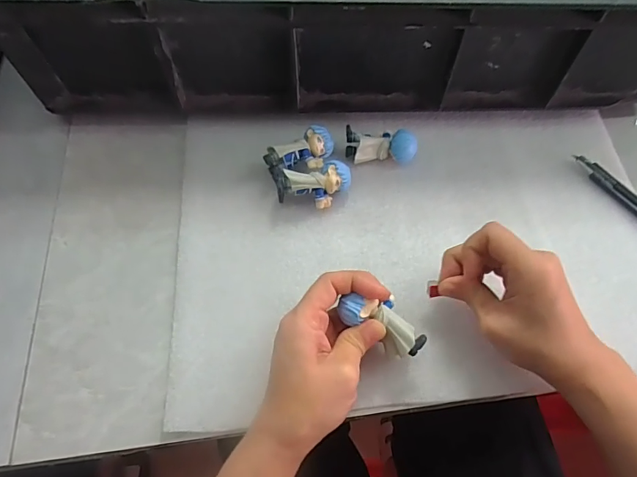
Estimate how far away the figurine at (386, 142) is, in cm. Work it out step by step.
Edge pixels: (346, 144), (417, 150)
Physical size ≈ 6.4 cm
Apparent size = √((417 − 346)² + (150 − 144)²) = 71 px
Focal length ≈ 440 px
Depth = focal length × physical size ÷ apparent size = 440 × 6.4 ÷ 71 = 39.7 cm
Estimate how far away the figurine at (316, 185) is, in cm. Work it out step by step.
Edge pixels: (276, 189), (351, 181)
Physical size ≈ 6.3 cm
Apparent size = √((351 − 276)² + (189 − 181)²) = 75 px
Depth = focal length × physical size ÷ apparent size = 440 × 6.3 ÷ 75 = 37.0 cm
